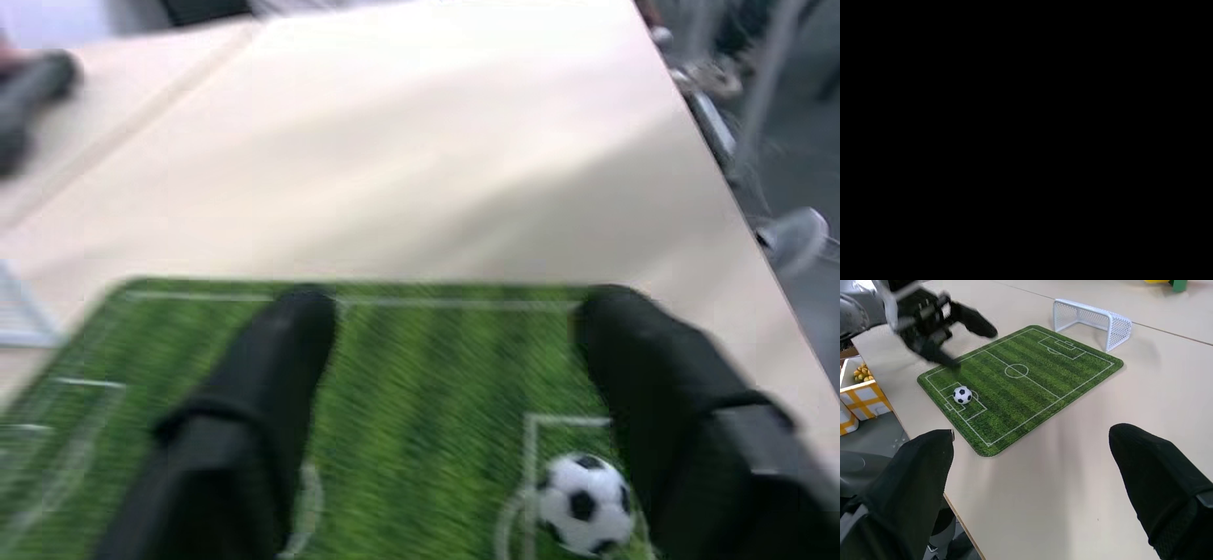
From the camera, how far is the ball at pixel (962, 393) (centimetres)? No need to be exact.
29 cm

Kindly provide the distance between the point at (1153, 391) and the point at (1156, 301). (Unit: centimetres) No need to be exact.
29 cm

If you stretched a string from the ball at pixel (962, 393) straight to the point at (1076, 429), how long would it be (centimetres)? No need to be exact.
15 cm

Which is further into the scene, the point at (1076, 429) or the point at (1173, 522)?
the point at (1076, 429)

